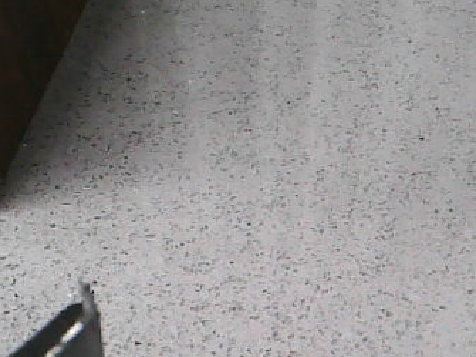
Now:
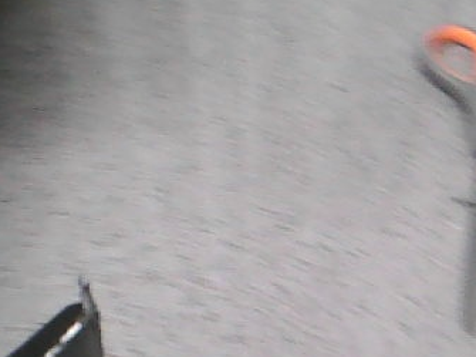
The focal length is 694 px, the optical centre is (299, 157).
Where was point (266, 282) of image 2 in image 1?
[346, 326]
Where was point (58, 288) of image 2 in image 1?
[144, 307]
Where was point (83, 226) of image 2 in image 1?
[171, 253]
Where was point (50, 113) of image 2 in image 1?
[144, 138]
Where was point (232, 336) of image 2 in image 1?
out of view
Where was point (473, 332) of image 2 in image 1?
out of view
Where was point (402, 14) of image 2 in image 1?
out of view
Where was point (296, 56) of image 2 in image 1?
[381, 102]
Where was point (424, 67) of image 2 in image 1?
out of view
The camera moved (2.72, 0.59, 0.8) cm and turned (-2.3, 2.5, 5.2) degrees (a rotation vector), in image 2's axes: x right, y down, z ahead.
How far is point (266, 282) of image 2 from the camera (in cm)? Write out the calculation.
Same point in image 1: (346, 326)
Lens distortion: small
Without the rotation = (346, 326) rotated by (2.3, -2.5, -5.2) degrees = (329, 293)
Parallax in x = 329 − 266 = 63 px
Pixels from centre = 329 − 299 = 30 px
Depth = (focal length × move right − pixels from centre × move ahead) ÷ parallax = (694 × 2.72 − 30 × 0.8) ÷ 63 = (1887.68 − 24) ÷ 63 = 1863.68 ÷ 63 = 29.6 cm
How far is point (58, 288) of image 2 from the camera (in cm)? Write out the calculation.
Same point in image 1: (144, 307)
Lens distortion: small
Without the rotation = (144, 307) rotated by (2.3, -2.5, -5.2) degrees = (126, 294)
Parallax in x = 126 − 58 = 68 px
Pixels from centre = 126 − 299 = -173 px
Depth = (focal length × move right − pixels from centre × move ahead) ÷ parallax = (694 × 2.72 − (-173) × 0.8) ÷ 68 = (1887.68 − (-138.4)) ÷ 68 = 2026.08 ÷ 68 = 29.8 cm
